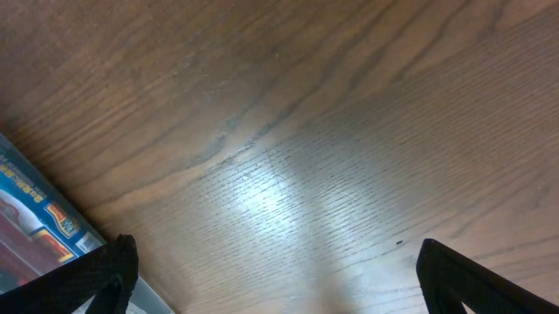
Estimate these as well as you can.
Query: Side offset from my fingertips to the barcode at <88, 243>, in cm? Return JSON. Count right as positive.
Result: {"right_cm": -17.4}
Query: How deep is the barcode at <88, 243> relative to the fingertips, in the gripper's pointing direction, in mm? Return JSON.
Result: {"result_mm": 129}
